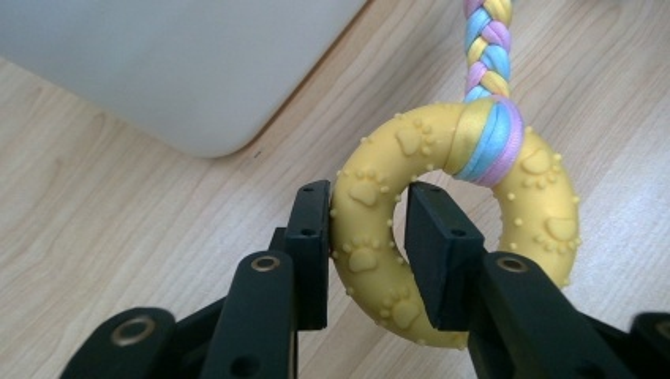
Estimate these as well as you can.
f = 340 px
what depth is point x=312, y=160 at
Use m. 0.200
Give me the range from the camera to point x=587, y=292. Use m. 0.159
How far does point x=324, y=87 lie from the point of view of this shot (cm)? 21.0
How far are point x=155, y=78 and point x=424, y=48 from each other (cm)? 15.0
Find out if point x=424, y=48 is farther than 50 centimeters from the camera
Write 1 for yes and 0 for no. 0
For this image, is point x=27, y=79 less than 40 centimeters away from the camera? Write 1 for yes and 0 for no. 1
